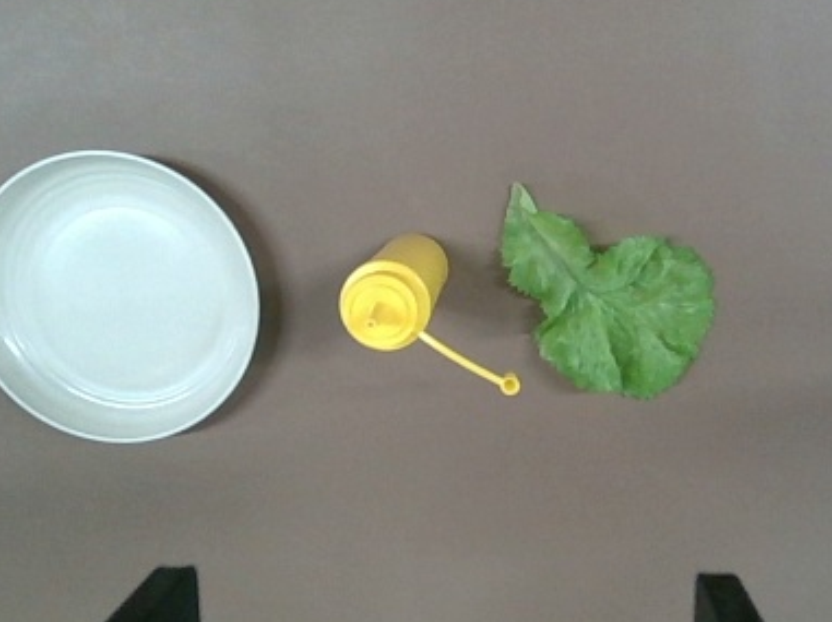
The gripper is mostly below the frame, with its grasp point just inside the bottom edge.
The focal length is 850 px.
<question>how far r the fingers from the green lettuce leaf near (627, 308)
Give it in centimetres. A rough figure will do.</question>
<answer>My estimate: 41cm.</answer>
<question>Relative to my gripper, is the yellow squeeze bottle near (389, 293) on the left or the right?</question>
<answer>Easy: left.</answer>
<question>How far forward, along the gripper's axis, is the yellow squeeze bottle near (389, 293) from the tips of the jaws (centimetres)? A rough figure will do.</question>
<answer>27cm along the approach axis.</answer>
